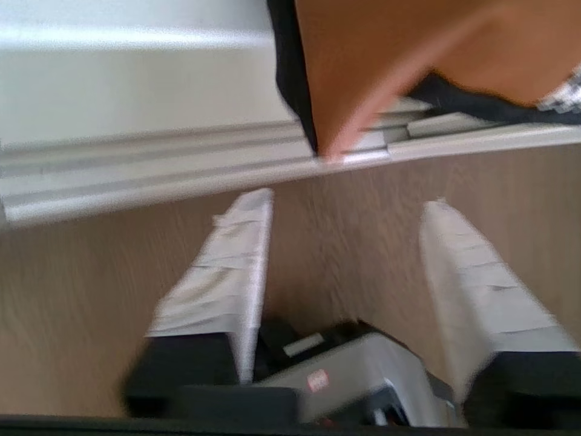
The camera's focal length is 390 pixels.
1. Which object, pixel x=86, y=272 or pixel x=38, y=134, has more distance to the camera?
Pixel x=86, y=272.
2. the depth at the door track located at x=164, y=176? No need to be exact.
26 in.
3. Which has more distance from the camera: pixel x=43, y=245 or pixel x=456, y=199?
Pixel x=456, y=199.
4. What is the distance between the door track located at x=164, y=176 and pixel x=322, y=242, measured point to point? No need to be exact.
15 in.
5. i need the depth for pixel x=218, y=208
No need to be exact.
30 in.
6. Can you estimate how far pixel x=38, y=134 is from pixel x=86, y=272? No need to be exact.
9 in.
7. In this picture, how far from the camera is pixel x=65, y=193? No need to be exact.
23 in.
